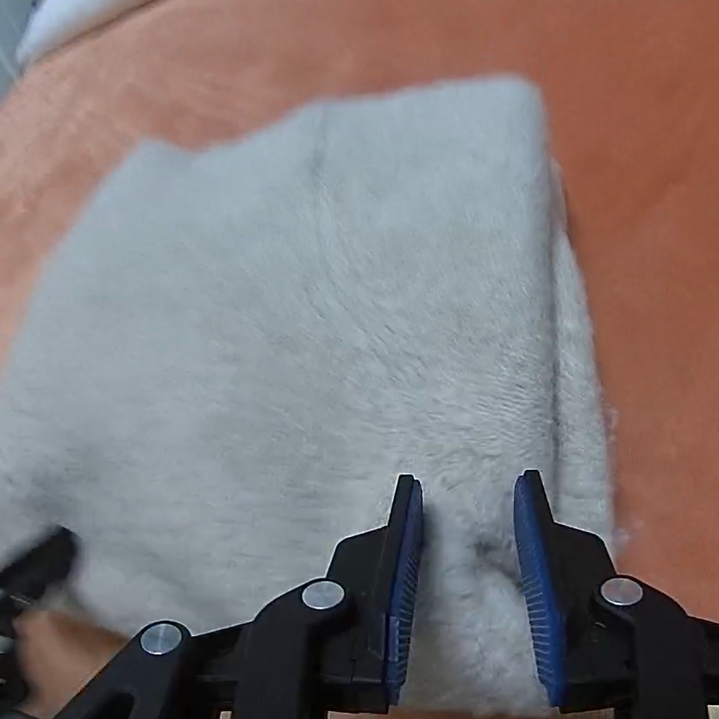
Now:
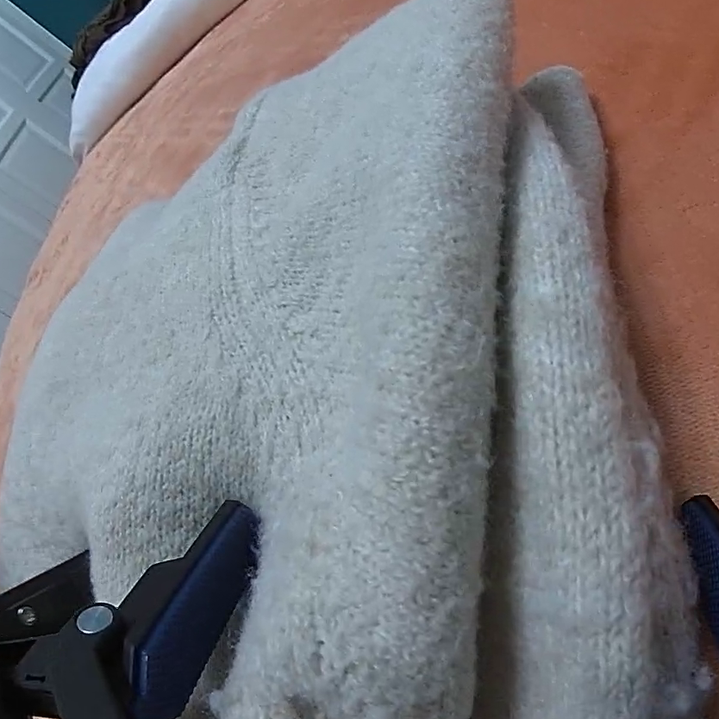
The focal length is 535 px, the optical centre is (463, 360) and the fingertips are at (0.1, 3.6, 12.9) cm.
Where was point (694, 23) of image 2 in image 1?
[645, 149]
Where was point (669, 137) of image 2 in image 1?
[608, 229]
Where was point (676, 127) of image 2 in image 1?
[615, 223]
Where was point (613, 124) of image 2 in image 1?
[572, 210]
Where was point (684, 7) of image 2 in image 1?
[640, 135]
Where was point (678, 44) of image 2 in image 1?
[629, 163]
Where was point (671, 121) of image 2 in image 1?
[612, 218]
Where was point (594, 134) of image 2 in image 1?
[563, 214]
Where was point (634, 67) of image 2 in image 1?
[593, 172]
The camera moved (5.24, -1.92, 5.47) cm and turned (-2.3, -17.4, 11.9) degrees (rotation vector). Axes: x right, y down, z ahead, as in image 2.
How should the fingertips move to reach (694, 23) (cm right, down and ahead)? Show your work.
Same point in image 1: (645, 149)
Lens distortion: too large to triangulate
Depth by eye: about 14.9 cm
Right of the camera: about 8.2 cm
Down from the camera: about -12.0 cm
From the fingertips = (right, down, depth) - fingertips = (8.2, -12.0, 14.9) - (0.1, 3.6, 12.9) = (8.1, -15.6, 2.0) cm
Would closing now pinch that exact spot? no
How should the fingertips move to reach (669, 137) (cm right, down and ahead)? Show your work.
Same point in image 1: (608, 229)
Lens distortion: too large to triangulate
Depth by eye: about 13.5 cm
Right of the camera: about 5.9 cm
Down from the camera: about -6.4 cm
From the fingertips = (right, down, depth) - fingertips = (5.9, -6.4, 13.5) - (0.1, 3.6, 12.9) = (5.8, -10.0, 0.6) cm
Would closing now pinch that exact spot? no
